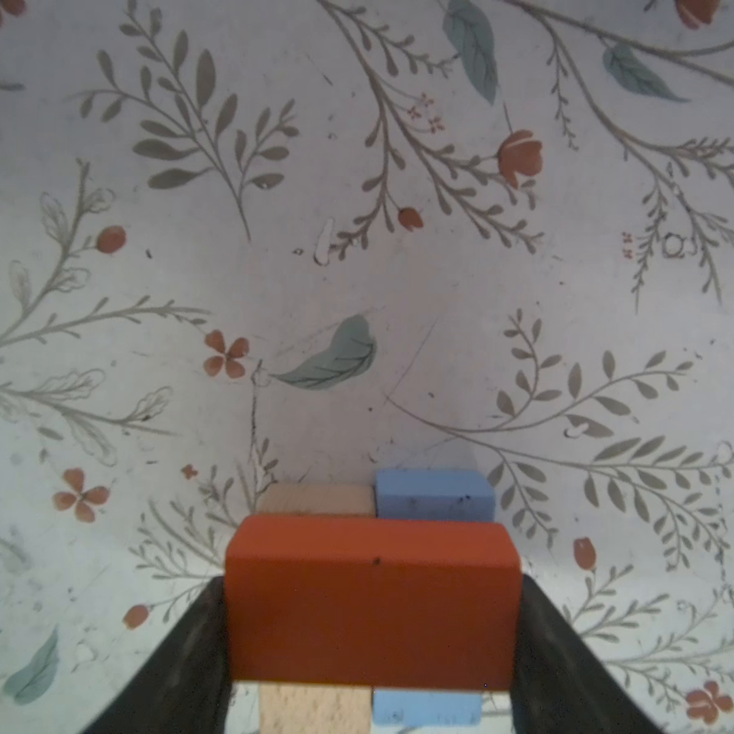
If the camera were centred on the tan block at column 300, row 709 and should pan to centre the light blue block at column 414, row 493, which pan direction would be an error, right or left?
Left.
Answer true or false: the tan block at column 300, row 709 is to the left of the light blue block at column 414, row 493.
True.
